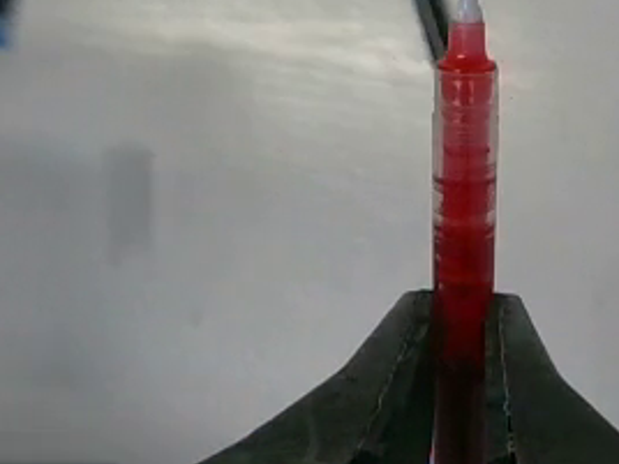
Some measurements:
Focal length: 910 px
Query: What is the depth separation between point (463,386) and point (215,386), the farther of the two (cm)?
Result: 20.4 cm
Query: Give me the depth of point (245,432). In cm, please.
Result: 34.3 cm
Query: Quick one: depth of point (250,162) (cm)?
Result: 33.2 cm
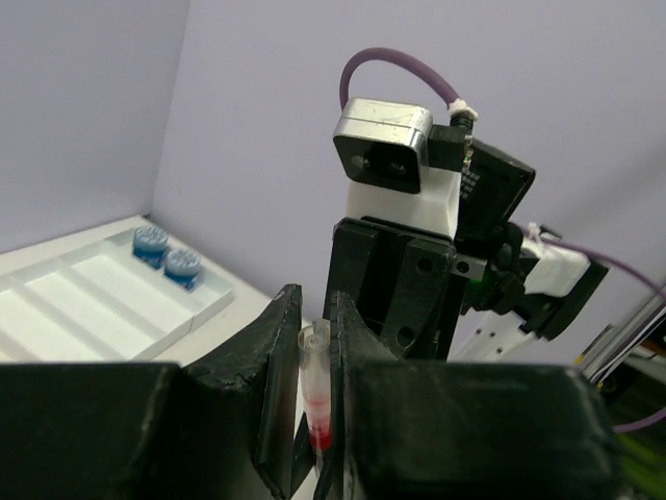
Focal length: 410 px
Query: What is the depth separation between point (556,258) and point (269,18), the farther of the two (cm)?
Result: 35.7 cm
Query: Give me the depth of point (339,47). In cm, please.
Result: 73.0 cm
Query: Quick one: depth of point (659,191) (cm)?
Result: 61.3 cm
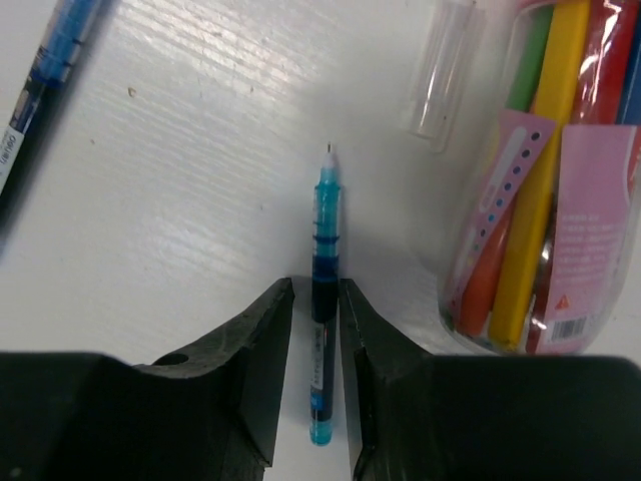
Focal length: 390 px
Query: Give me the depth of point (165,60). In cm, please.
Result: 12.5 cm
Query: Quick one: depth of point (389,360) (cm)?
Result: 7.5 cm
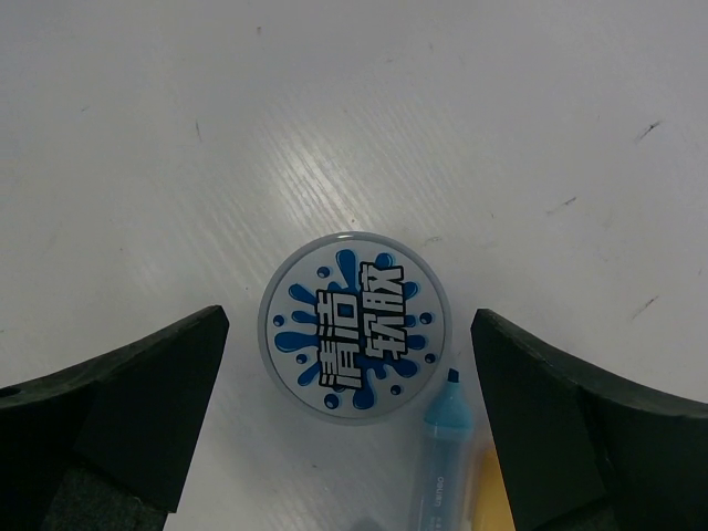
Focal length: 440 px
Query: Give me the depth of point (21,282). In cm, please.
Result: 20.5 cm
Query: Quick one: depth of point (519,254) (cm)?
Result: 21.0 cm
